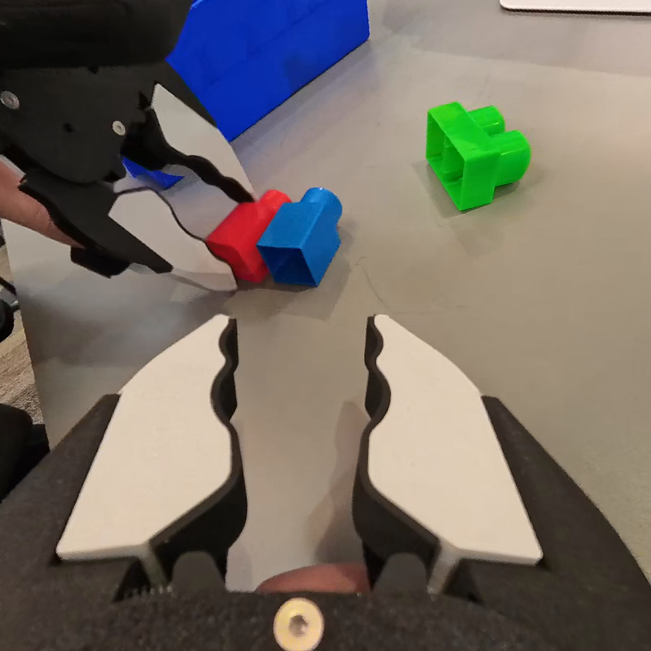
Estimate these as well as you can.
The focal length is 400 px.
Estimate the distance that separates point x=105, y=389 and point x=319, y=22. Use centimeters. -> It's about 37.5 centimeters.
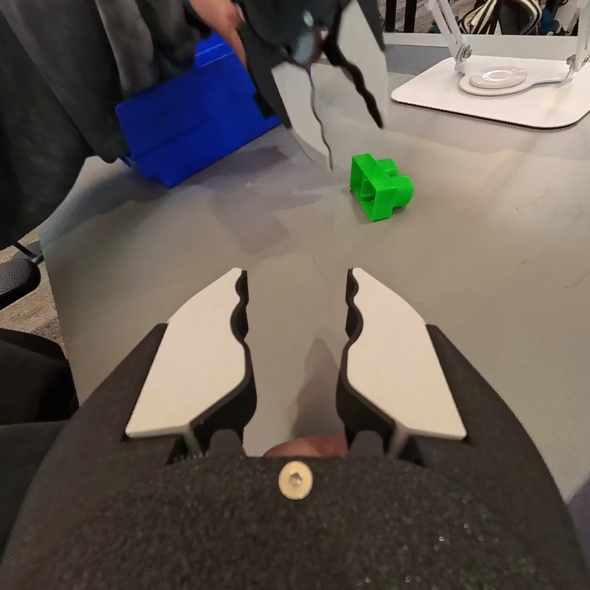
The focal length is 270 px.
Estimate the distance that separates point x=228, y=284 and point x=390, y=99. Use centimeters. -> It's about 43.4 centimeters.
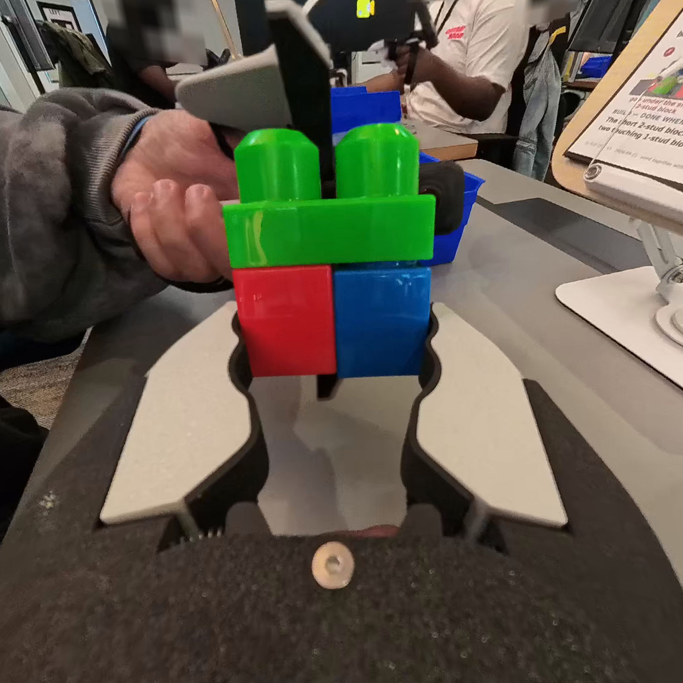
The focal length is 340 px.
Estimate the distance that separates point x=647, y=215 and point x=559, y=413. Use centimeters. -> It's about 27.9 centimeters.
